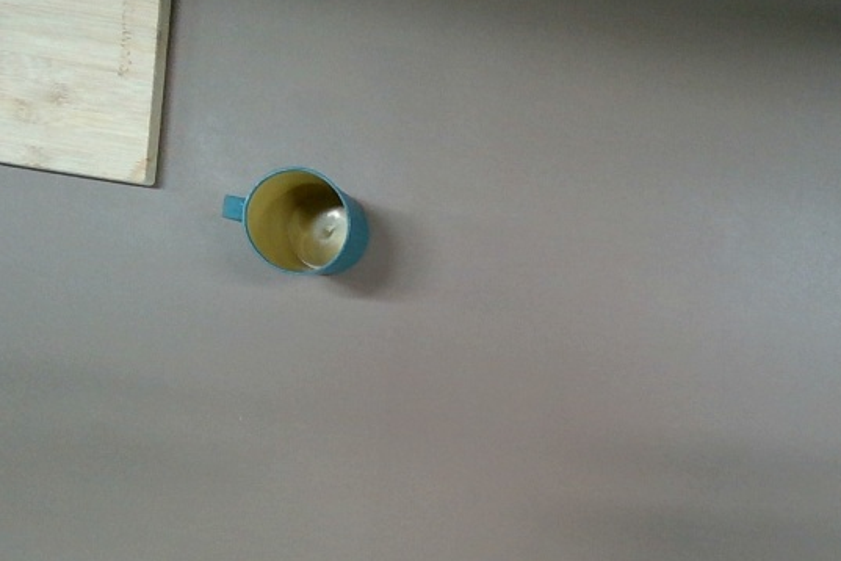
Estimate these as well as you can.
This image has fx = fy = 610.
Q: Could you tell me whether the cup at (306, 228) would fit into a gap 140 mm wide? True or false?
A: True
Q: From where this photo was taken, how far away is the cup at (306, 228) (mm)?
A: Depth: 558 mm.
